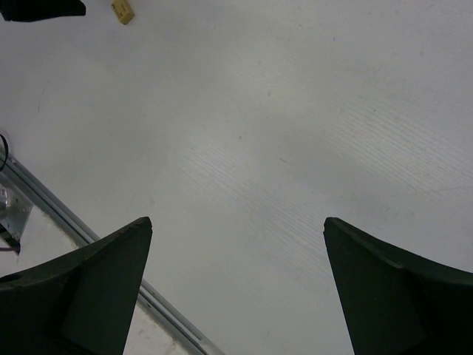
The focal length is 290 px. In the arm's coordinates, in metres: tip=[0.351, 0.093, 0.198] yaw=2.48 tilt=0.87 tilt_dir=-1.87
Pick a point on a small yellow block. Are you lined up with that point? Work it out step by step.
Small yellow block: at (122, 15)
Where the gripper would land, going straight down: (307, 191)
Offset right in the picture ≈ -0.263 m
Offset up in the picture ≈ 0.254 m
Picture right, in the arm's axes = (cos(yaw), sin(yaw)) = (cos(2.48), sin(2.48)) = (-0.789, 0.614)
Picture up, in the arm's axes = (-sin(yaw), cos(yaw)) = (-0.614, -0.789)
Move = offset right × picture right + offset up × picture up = -0.263 × (-0.789, 0.614) + 0.254 × (-0.614, -0.789) = (0.052, -0.362) m
New position = tip + move = (0.351, 0.093) + (0.052, -0.362) = (0.403, -0.269) m
Distance to move = √(0.052² + (-0.362)²) = 0.366 m
Lined up (within 0.02 m)? 0.366 ≥ 0.02, so no
